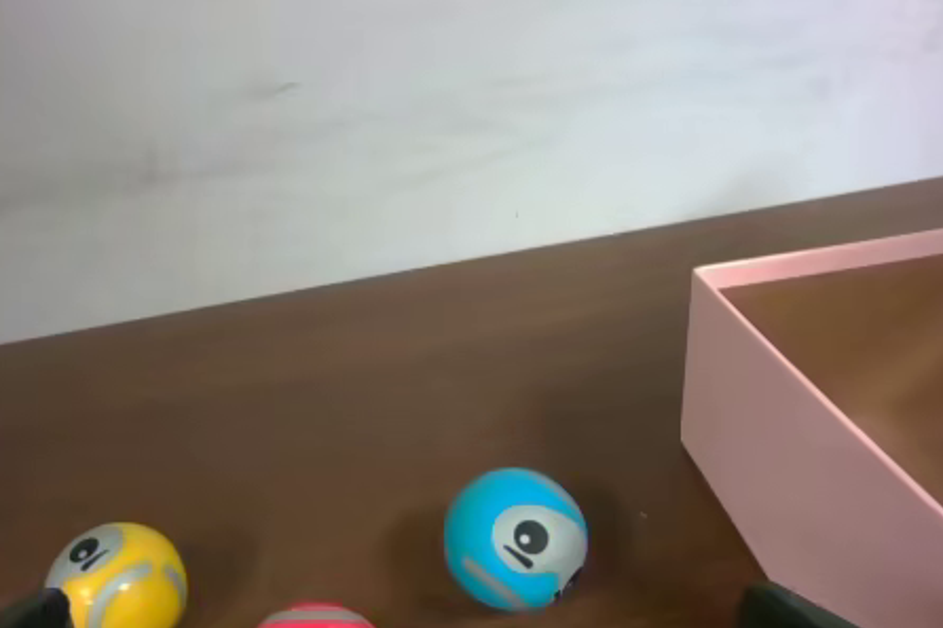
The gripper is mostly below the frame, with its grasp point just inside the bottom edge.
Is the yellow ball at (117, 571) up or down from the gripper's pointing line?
Down.
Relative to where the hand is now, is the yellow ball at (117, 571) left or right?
Left.
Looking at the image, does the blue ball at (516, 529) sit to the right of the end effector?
Yes.
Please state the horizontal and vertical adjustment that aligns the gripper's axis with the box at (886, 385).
Right 24.8 cm, down 8.7 cm.
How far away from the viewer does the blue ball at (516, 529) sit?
26.3 cm.
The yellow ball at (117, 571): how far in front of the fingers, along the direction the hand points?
14.3 cm.
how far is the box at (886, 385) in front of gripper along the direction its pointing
24.8 cm.
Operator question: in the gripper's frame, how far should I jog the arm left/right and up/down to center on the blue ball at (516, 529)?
Right 4.0 cm, down 9.5 cm.
